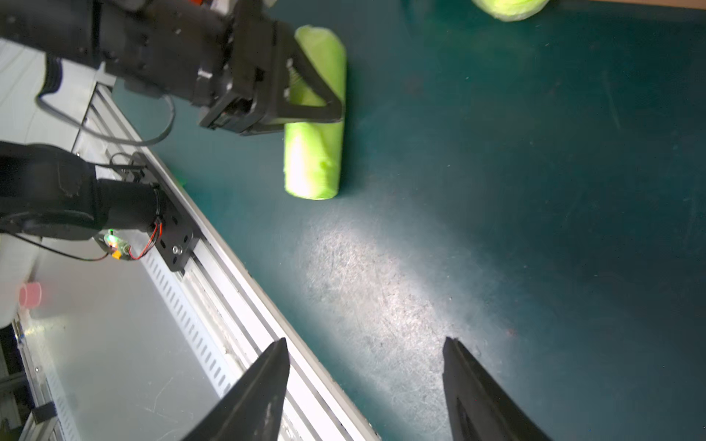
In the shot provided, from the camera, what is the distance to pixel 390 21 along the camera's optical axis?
0.247 meters

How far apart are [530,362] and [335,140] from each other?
23.2 cm

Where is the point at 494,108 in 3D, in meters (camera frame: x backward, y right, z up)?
(-0.205, 0.114, 0.084)

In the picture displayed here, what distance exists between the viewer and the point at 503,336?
19.3 cm

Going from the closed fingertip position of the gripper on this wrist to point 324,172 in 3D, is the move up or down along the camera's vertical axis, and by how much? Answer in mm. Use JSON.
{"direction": "up", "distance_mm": 90}

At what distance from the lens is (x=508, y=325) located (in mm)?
192

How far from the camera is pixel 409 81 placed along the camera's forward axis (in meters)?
0.236

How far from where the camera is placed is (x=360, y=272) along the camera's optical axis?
0.244 meters

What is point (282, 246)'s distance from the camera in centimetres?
28.5

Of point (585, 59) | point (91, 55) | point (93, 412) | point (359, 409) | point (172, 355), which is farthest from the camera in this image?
point (93, 412)

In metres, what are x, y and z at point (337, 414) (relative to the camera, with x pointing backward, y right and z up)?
(-0.241, -0.019, -0.180)

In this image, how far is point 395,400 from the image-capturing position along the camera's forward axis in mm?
223

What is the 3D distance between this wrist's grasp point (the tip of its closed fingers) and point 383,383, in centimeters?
16.4

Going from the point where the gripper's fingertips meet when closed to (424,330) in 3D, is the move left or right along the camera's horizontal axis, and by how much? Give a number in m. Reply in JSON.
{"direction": "right", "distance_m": 0.054}

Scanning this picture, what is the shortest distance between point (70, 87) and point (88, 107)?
0.160 feet

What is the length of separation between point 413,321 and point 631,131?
0.205 metres

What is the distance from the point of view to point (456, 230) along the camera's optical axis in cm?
21.1

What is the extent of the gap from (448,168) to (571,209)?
9.2 centimetres

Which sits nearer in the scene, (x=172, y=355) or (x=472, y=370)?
(x=472, y=370)

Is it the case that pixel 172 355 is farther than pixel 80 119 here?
No

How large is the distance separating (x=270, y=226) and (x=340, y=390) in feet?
0.590

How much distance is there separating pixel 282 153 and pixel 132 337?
0.375 m

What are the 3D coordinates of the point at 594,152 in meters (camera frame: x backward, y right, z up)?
(-0.177, 0.170, 0.043)

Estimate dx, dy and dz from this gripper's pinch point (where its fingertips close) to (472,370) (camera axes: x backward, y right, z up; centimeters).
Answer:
(1.9, 3.0, 0.7)

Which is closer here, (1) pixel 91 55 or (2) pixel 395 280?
(1) pixel 91 55

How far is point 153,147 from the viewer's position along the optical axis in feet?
1.330

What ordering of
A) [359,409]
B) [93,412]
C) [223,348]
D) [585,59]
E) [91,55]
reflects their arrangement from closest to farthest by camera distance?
[91,55] < [585,59] < [359,409] < [223,348] < [93,412]
